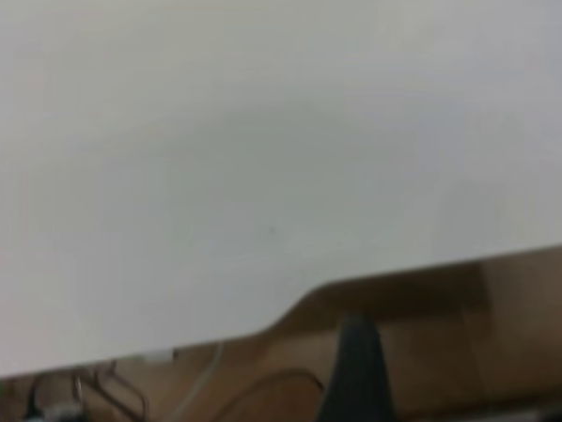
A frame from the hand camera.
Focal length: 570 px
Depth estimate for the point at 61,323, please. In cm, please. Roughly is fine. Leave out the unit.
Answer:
34
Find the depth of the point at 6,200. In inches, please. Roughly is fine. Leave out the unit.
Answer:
14
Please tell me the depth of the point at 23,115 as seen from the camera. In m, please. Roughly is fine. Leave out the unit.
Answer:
0.37
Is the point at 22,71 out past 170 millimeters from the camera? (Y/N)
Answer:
Y
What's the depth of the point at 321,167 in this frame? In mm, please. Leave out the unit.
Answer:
369
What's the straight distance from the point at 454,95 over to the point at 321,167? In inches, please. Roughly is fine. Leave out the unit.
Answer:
4
